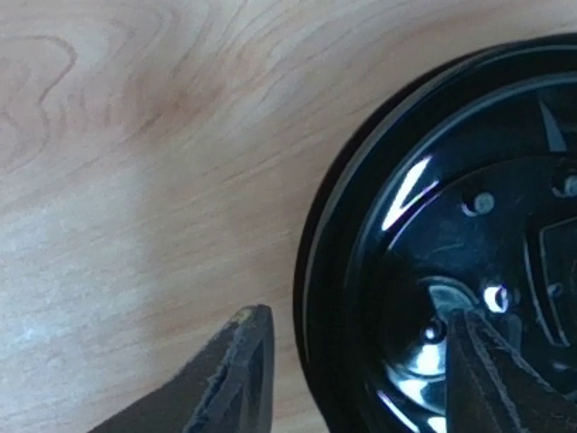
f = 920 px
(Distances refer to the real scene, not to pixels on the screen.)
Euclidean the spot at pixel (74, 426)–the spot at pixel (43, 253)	34 millimeters
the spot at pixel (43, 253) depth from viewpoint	173 millimeters
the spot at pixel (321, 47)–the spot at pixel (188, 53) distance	25 millimeters
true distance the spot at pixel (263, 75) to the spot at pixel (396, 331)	54 millimeters
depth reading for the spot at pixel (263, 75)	172 millimeters
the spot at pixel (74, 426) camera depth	179 millimeters
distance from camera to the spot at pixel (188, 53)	170 millimeters
